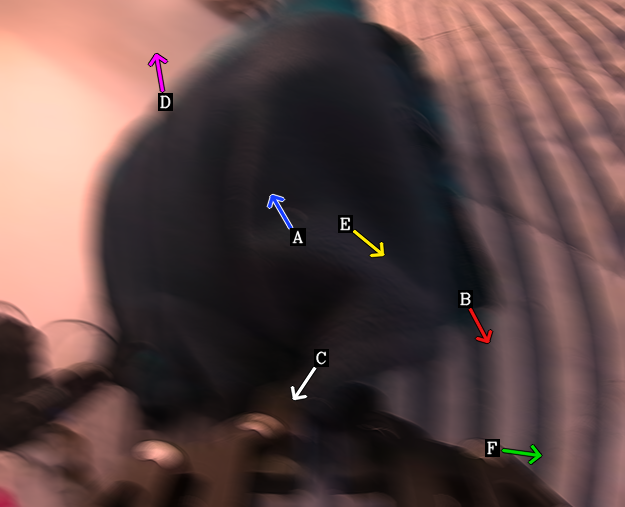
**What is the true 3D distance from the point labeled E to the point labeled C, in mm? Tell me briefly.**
My estimate is 46 millimeters.

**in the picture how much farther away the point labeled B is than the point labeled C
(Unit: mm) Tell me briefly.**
by 24 millimeters

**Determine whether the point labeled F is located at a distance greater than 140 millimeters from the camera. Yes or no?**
No

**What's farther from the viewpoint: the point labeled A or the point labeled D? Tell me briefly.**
It would be the point labeled D.

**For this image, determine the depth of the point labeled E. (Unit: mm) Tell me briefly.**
It's about 86 millimeters away.

